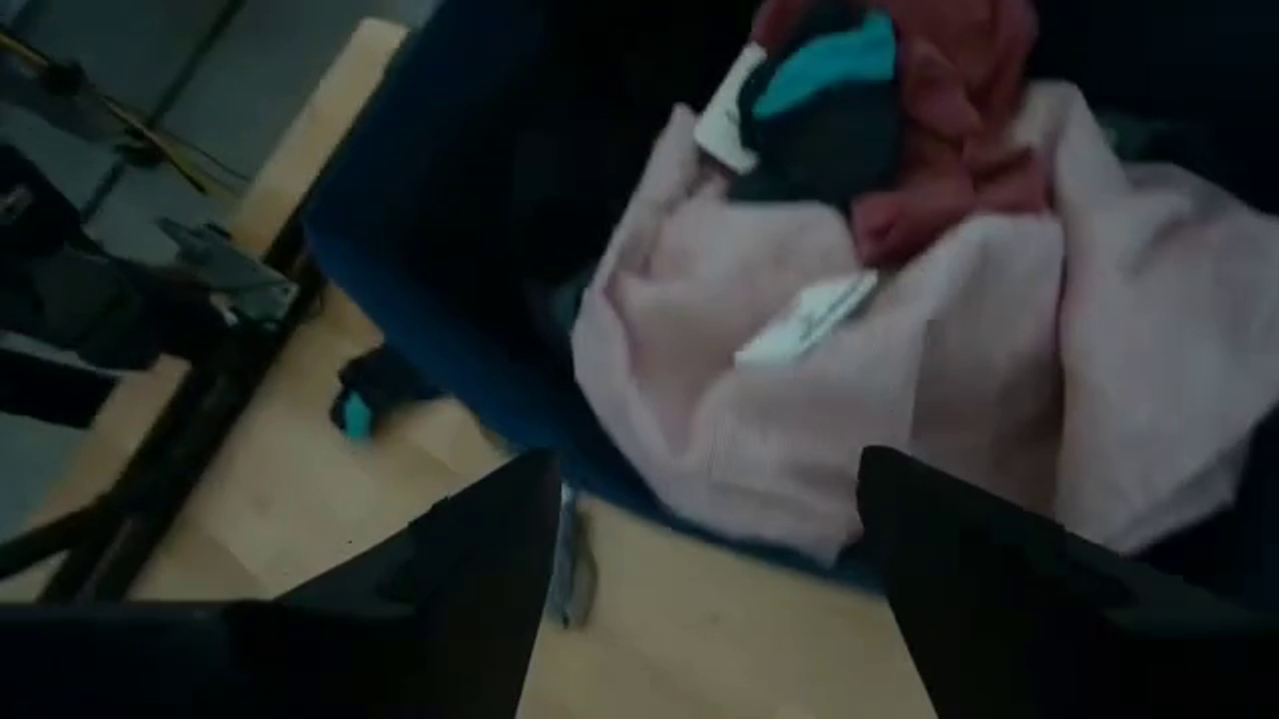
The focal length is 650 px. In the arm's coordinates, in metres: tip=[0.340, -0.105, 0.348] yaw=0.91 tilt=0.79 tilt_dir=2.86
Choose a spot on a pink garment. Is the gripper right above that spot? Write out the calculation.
Pink garment: at (1086, 410)
Spot straight below the gripper: (797, 535)
Offset right in the image ≈ 0.089 m
Offset up in the image ≈ 0.035 m
Image right, in the arm's axes = (cos(yaw), sin(yaw)) = (cos(0.91), sin(0.91)) = (0.614, 0.790)
Image up, in the arm's axes = (-sin(yaw), cos(yaw)) = (-0.790, 0.614)
Move = offset right × image right + offset up × image up = 0.089 × (0.614, 0.790) + 0.035 × (-0.790, 0.614) = (0.027, 0.092) m
Target = tip + move = (0.340, -0.105) + (0.027, 0.092) = (0.367, -0.013) m
Length of the move = √(0.027² + 0.092²) = 0.096 m
Lined up (within 0.02 m)? 0.096 ≥ 0.02, so no
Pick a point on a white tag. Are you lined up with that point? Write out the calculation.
White tag: at (828, 300)
Spot straight below the gripper: (797, 535)
Offset right in the image ≈ 0.017 m
Offset up in the image ≈ 0.076 m
Image right, in the arm's axes = (cos(yaw), sin(yaw)) = (cos(0.91), sin(0.91)) = (0.614, 0.790)
Image up, in the arm's axes = (-sin(yaw), cos(yaw)) = (-0.790, 0.614)
Move = offset right × image right + offset up × image up = 0.017 × (0.614, 0.790) + 0.076 × (-0.790, 0.614) = (-0.050, 0.060) m
Target = tip + move = (0.340, -0.105) + (-0.050, 0.060) = (0.290, -0.045) m
Length of the move = √((-0.050)² + 0.060²) = 0.078 m
Lined up (within 0.02 m)? 0.078 ≥ 0.02, so no
